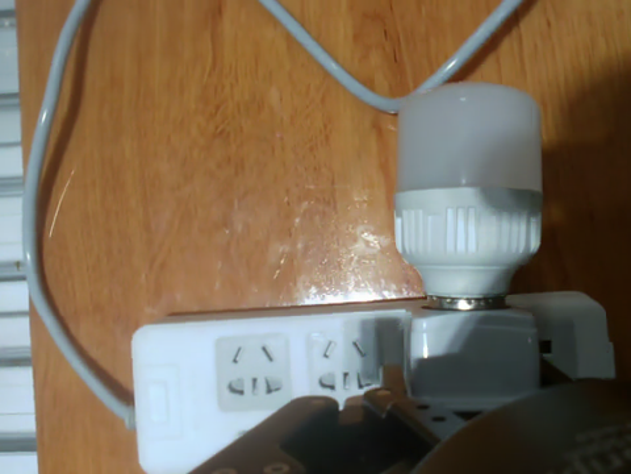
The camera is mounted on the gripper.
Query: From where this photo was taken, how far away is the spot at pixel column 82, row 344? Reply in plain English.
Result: 32.0 cm.
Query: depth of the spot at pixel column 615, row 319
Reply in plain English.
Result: I'd say 27.6 cm.
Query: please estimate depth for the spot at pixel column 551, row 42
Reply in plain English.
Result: That's 28.3 cm.
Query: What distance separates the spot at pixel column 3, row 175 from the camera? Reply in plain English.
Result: 33.1 cm or so.
